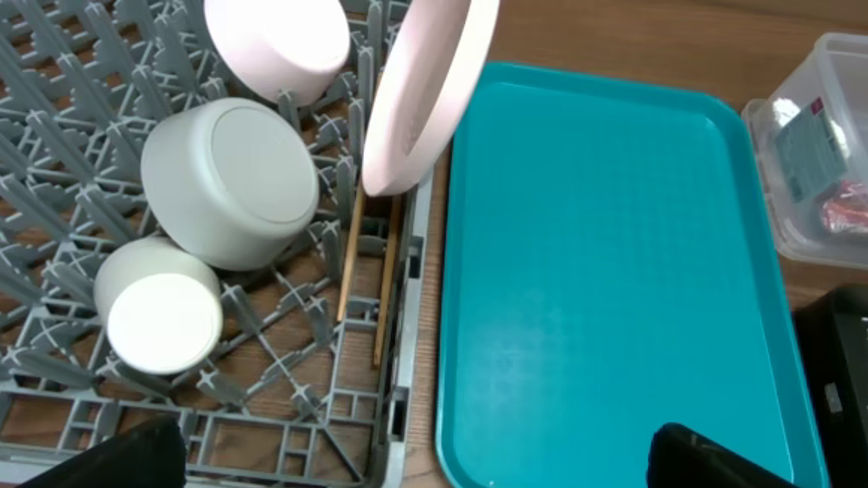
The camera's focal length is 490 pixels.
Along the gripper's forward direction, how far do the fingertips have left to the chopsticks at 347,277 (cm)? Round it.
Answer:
27 cm
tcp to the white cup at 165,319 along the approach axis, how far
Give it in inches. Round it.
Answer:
6 in
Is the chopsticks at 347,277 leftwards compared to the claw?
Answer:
yes
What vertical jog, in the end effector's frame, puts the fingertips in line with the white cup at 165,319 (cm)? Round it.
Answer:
6 cm down
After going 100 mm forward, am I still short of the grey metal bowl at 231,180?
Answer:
yes
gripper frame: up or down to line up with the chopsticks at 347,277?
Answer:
down
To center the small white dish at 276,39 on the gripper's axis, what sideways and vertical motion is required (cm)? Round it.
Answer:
10 cm to the left and 7 cm up
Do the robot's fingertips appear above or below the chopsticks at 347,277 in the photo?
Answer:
below
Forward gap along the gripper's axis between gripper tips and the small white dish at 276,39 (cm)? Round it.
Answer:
32 cm
